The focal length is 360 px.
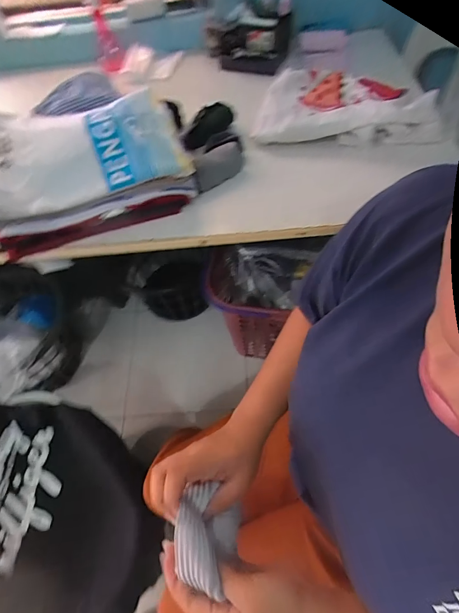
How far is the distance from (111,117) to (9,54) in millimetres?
690

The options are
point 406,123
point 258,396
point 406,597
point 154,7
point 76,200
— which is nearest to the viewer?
point 406,597

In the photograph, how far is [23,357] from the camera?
0.900 meters

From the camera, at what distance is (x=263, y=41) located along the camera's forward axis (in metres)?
0.833

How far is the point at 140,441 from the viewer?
3.364ft

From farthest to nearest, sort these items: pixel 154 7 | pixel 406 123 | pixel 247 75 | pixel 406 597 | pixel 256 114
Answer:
pixel 154 7
pixel 247 75
pixel 256 114
pixel 406 123
pixel 406 597

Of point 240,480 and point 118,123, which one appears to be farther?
point 118,123

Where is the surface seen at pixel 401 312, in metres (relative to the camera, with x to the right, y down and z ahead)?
(0.129, 0.005, 0.265)

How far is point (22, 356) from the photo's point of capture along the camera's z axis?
89.8 centimetres

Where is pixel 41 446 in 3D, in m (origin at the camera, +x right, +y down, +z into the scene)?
(-0.415, 0.308, 0.783)

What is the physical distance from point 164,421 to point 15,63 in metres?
1.134

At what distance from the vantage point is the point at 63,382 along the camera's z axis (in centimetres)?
125.2

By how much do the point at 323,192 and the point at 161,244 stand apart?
12.38 inches

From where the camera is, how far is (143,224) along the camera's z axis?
0.607m

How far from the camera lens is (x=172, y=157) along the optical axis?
0.559 metres

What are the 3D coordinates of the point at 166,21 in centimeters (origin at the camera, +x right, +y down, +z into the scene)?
(-16.9, -76.4, 95.1)

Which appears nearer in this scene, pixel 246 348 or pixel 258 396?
pixel 258 396

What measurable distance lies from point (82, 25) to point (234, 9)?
394 mm

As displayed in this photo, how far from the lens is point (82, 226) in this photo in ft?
1.901

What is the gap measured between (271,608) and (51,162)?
1.976 ft

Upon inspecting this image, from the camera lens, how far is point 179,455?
36.9 cm

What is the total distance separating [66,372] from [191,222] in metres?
0.890

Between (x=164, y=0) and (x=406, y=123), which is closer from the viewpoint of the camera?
(x=406, y=123)
